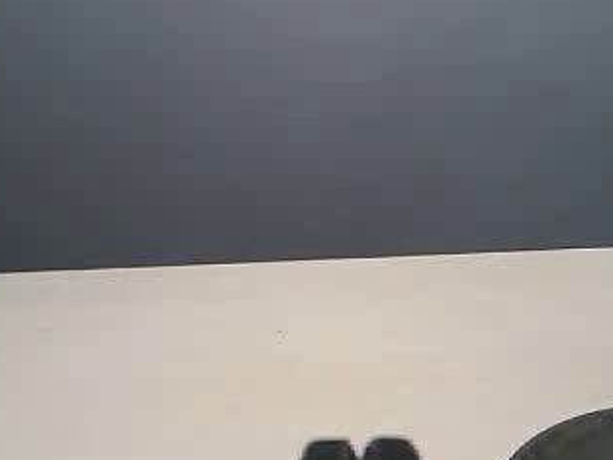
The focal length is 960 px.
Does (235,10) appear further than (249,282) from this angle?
Yes

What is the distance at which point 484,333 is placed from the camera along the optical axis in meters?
0.599

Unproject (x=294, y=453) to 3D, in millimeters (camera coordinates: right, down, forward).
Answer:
(-6, 113, 484)

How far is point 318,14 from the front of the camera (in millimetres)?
914

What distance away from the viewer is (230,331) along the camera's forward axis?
61.3 centimetres

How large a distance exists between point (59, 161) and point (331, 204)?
275 mm

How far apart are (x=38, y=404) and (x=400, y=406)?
20.1 cm

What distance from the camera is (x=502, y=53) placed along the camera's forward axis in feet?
3.030

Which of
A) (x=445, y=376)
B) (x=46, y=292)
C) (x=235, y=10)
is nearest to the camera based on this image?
(x=445, y=376)

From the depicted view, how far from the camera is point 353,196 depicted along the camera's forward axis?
982mm

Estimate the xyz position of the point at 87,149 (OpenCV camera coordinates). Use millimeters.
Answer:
(-217, -79, 970)

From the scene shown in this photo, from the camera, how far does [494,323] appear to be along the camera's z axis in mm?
613

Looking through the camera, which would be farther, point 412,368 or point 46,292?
point 46,292

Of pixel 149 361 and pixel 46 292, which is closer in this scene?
pixel 149 361

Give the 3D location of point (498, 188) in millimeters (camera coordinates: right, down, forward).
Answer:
(196, -42, 976)

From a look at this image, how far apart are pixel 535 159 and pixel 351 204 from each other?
191mm

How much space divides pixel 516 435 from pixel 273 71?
20.97 inches

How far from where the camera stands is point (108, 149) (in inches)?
38.15

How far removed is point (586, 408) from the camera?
0.515 m

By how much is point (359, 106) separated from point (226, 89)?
0.428 feet

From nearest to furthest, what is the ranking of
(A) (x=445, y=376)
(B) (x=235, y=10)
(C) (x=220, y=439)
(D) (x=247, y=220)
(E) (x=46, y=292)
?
(C) (x=220, y=439)
(A) (x=445, y=376)
(E) (x=46, y=292)
(B) (x=235, y=10)
(D) (x=247, y=220)

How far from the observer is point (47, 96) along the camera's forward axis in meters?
0.950

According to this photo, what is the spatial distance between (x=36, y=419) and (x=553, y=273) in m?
0.367
